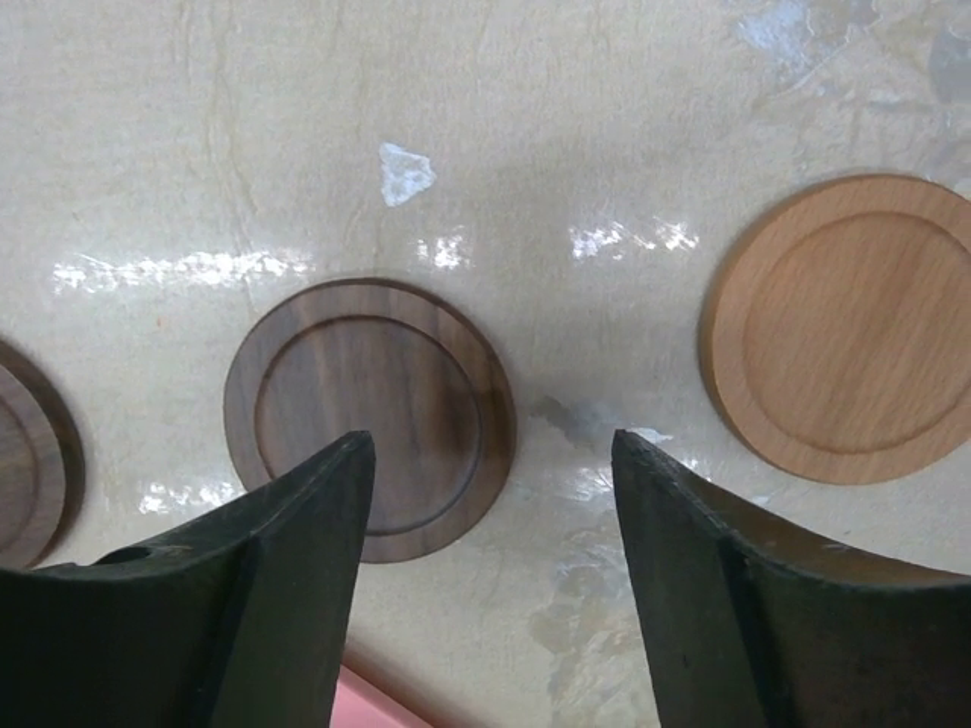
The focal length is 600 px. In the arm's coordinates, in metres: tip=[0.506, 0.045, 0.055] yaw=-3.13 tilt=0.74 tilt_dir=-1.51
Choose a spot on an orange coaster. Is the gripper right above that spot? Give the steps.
Orange coaster: at (838, 317)
Where the gripper would land: (497, 419)
Gap right in the picture ≈ 0.097 m
Gap up in the picture ≈ 0.031 m
Picture right, in the arm's axes = (cos(yaw), sin(yaw)) = (cos(-3.13), sin(-3.13)) = (-1.000, -0.012)
Picture up, in the arm's axes = (-sin(yaw), cos(yaw)) = (0.012, -1.000)
Move = gap right × picture right + gap up × picture up = 0.097 × (-1.000, -0.012) + 0.031 × (0.012, -1.000) = (-0.097, -0.032) m
Target = tip + move = (0.506, 0.045) + (-0.097, -0.032) = (0.409, 0.013) m
Distance to move = √((-0.097)² + (-0.032)²) = 0.102 m
Lined up (within 0.02 m)? 0.102 ≥ 0.02, so no
